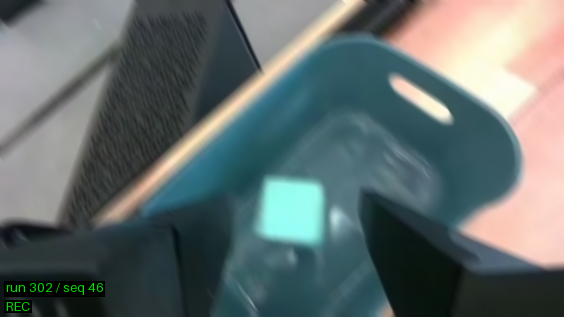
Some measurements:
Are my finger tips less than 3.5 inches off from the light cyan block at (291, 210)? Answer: Yes
